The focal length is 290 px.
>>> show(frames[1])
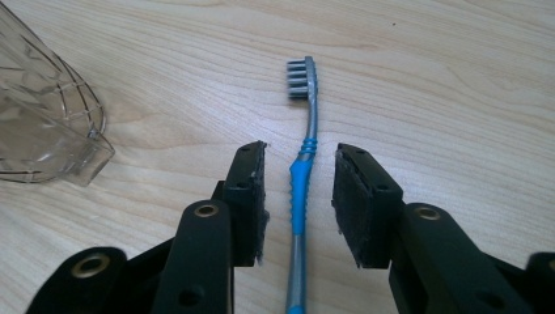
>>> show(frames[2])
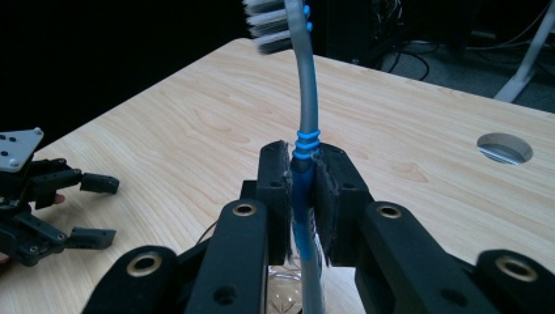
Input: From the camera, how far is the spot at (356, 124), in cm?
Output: 37.4 centimeters
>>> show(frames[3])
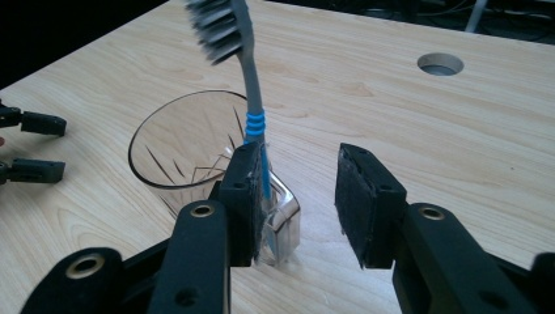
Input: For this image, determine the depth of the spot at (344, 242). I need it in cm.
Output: 21.1 centimeters
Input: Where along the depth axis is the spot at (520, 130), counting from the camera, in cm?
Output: 25.7 centimeters
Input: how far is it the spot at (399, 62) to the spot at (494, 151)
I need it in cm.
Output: 15.6 centimeters
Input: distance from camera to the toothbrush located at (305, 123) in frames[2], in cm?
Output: 9.2 centimeters
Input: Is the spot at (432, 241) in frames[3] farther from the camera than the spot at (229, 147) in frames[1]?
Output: no
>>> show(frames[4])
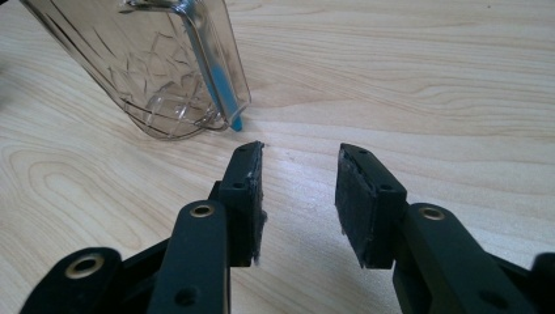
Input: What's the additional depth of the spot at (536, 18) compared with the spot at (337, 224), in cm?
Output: 5.4 centimeters
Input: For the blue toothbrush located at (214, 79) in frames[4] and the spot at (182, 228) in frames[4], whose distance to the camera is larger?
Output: the blue toothbrush located at (214, 79) in frames[4]
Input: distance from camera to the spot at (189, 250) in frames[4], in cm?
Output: 5.8 centimeters
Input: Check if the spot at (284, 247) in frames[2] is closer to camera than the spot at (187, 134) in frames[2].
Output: yes
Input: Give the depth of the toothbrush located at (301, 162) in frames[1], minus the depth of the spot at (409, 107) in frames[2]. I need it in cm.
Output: -23.4 centimeters
